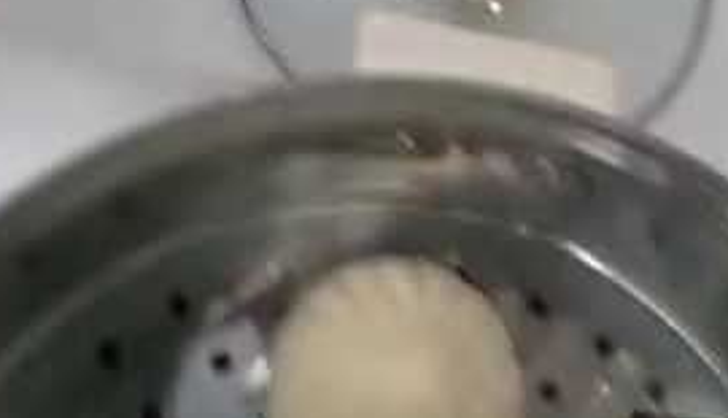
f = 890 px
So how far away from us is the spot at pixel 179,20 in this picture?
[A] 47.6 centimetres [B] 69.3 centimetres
[A]
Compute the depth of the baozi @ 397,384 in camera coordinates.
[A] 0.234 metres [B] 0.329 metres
[A]
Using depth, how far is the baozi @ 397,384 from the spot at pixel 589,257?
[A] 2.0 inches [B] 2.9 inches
[B]
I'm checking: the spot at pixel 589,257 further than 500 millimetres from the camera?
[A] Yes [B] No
[B]
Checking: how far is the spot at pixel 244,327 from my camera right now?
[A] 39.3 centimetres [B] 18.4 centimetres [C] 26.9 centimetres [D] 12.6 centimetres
[C]
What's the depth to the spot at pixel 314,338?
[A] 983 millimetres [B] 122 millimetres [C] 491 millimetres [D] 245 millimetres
[D]
